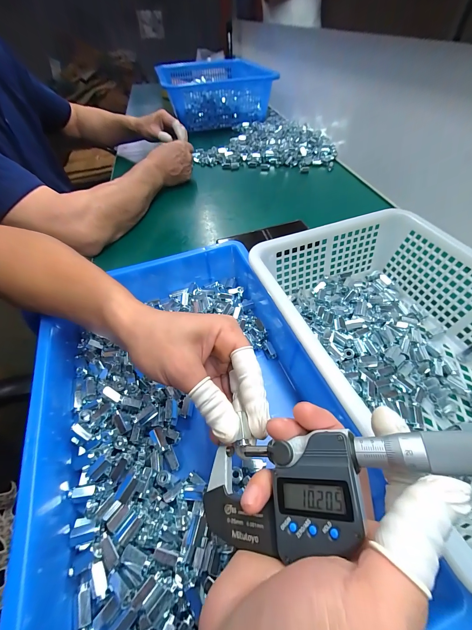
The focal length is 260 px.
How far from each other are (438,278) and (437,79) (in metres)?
0.476

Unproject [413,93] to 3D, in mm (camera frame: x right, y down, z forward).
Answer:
(379, -473, 550)

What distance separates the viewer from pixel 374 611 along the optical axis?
0.080 meters

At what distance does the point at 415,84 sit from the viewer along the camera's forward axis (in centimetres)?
52.7

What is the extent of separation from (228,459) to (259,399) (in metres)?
0.043

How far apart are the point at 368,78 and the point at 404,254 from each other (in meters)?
0.479

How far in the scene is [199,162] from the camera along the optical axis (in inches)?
26.42

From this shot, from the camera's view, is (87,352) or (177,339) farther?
(87,352)

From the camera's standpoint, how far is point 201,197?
0.578 metres

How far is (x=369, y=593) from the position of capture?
0.084m

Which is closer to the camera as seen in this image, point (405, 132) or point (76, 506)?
point (76, 506)

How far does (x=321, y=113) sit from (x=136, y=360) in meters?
0.969

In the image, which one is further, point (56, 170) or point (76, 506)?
point (56, 170)

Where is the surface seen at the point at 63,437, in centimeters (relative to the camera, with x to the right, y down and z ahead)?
(-15.2, 10.8, 22.6)

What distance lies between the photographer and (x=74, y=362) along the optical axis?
28.5 cm

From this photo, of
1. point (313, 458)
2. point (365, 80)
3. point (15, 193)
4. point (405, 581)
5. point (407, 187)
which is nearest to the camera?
point (405, 581)

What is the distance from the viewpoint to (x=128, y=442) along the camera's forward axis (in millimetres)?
232

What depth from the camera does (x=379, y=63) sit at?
1.674 ft

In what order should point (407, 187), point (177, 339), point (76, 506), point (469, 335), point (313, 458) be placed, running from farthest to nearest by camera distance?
point (407, 187) → point (469, 335) → point (76, 506) → point (177, 339) → point (313, 458)

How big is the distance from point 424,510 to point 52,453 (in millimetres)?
261

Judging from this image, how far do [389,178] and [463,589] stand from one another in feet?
3.089

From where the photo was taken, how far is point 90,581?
18.1cm

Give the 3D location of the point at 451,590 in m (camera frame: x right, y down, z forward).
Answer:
(0.117, 0.150, 0.140)
